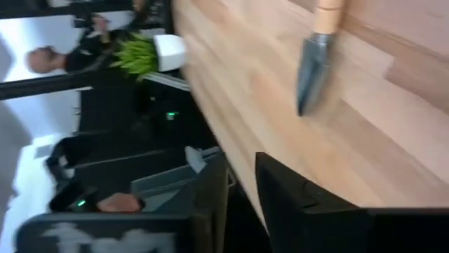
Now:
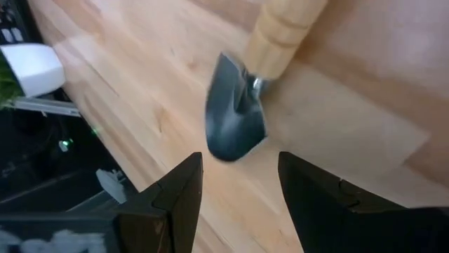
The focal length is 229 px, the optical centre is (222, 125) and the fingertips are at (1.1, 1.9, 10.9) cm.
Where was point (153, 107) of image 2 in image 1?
[249, 71]
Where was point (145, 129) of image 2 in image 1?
[239, 91]
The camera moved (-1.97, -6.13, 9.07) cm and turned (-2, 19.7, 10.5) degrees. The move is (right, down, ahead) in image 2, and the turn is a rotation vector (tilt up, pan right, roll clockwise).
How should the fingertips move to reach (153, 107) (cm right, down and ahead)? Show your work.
Match in image 1: (249, 71)
Lens distortion: small
Without the rotation = (249, 71) rotated by (2, -19.7, -10.5) degrees = (158, 64)
Disparity in y = 64 - 107 = -43 px
Pixels from centre = 64 - 125 = -61 px
Depth = (focal length * move down - pixels from centre * move ahead) / disparity = (229 * (-6.13) - (-61) * 9.07) / (-43) = (-1403.77 - (-553.27)) / (-43) = -850.5 / (-43) = 19.8 cm
Right of the camera = (x - centre x) * depth / focal length = (153 - 222) * 19.8 / 229 = -6.0 cm
Down from the camera = (y - centre y) * depth / focal length = (107 - 125) * 19.8 / 229 = -1.6 cm
From the fingertips = (right, down, depth) - fingertips = (-6.0, -1.6, 19.8) - (1.1, 1.9, 10.9) = (-7.1, -3.5, 8.9) cm
Would closing now pinch that exact spot? no
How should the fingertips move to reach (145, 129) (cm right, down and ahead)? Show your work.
Match in image 1: (239, 91)
Lens distortion: small
Without the rotation = (239, 91) rotated by (2, -19.7, -10.5) degrees = (151, 86)
Disparity in y = 86 - 129 = -43 px
Pixels from centre = 86 - 125 = -39 px
Depth = (focal length * move down - pixels from centre * move ahead) / disparity = (229 * (-6.13) - (-39) * 9.07) / (-43) = (-1403.77 - (-353.73)) / (-43) = -1050.04 / (-43) = 24.4 cm
Right of the camera = (x - centre x) * depth / focal length = (145 - 222) * 24.4 / 229 = -8.2 cm
Down from the camera = (y - centre y) * depth / focal length = (129 - 125) * 24.4 / 229 = 0.4 cm
From the fingertips = (right, down, depth) - fingertips = (-8.2, 0.4, 24.4) - (1.1, 1.9, 10.9) = (-9.3, -1.5, 13.5) cm
Would closing now pinch that exact spot? no
